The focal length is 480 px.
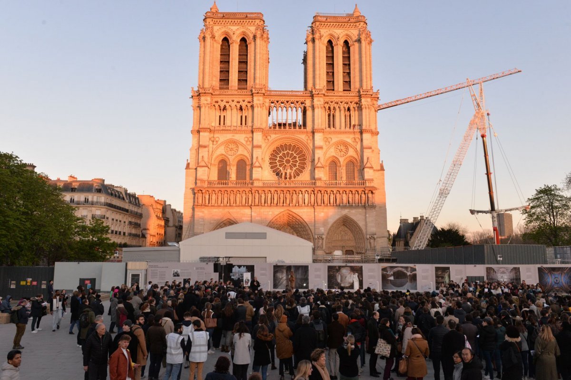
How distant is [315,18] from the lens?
49.7m

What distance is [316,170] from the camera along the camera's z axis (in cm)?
4531

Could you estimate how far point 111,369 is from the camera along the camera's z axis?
700 cm

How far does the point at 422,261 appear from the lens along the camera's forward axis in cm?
3506

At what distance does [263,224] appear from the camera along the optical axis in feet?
143

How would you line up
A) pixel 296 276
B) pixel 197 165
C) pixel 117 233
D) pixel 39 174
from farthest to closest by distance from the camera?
pixel 117 233 > pixel 197 165 > pixel 39 174 > pixel 296 276

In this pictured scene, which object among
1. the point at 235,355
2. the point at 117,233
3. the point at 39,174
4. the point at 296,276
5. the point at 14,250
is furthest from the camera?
the point at 117,233

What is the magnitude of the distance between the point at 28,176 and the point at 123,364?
26.6 meters

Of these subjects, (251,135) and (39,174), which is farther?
(251,135)

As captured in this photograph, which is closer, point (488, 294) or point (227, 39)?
point (488, 294)

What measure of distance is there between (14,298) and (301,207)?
25340mm

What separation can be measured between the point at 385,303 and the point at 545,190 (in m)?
32.8

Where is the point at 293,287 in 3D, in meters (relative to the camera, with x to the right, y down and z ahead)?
(0.38, 4.78, 23.31)

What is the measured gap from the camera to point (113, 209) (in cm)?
5416

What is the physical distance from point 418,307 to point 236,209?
112ft

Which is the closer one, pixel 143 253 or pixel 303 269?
pixel 303 269

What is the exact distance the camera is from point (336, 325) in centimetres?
888

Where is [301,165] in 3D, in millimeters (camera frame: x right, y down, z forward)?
(1571, -2462, 46969)

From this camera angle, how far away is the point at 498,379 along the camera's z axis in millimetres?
9539

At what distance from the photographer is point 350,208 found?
44.6 m

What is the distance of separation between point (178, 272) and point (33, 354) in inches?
485

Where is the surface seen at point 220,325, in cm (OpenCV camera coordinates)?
(-157, 325, 1141)

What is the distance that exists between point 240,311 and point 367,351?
2990mm
